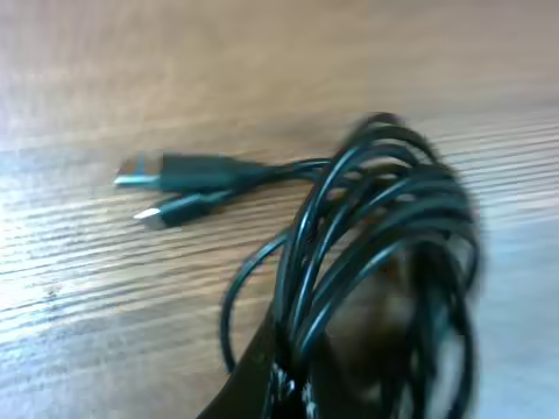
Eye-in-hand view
Question: Depth of pixel (434,272) from the viewer?
A: 126 mm B: 62 mm C: 15 mm D: 30 mm
Answer: A: 126 mm

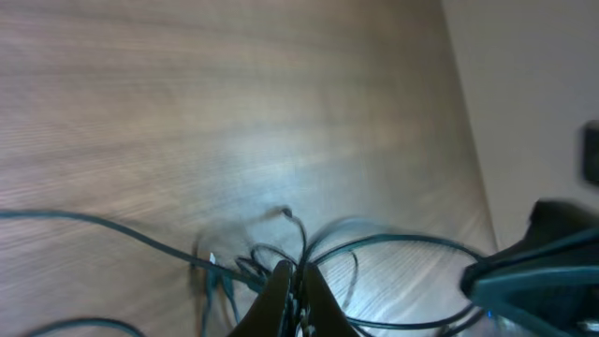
Question: Depth of pixel (243,92) from the viewer?
A: 172 mm B: 318 mm
Answer: B: 318 mm

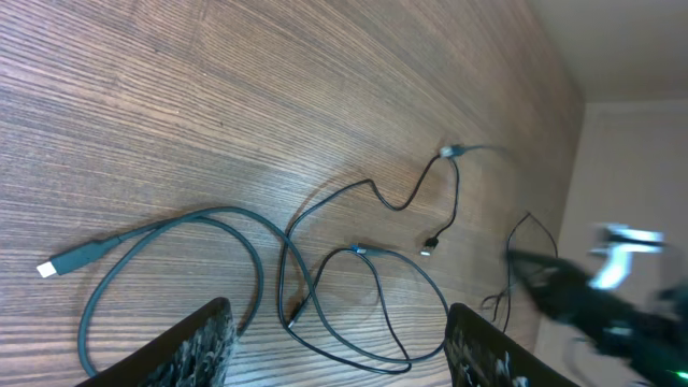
Question: Depth of pixel (438,177) from the viewer?
A: 455 mm B: 916 mm
Answer: A: 455 mm

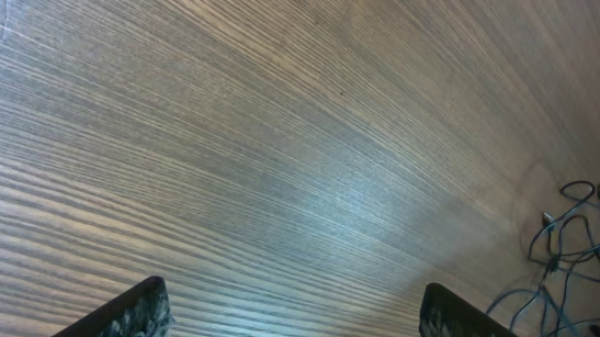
Question: Depth of pixel (596,22) from the viewer?
A: 450 mm B: 710 mm
Answer: A: 450 mm

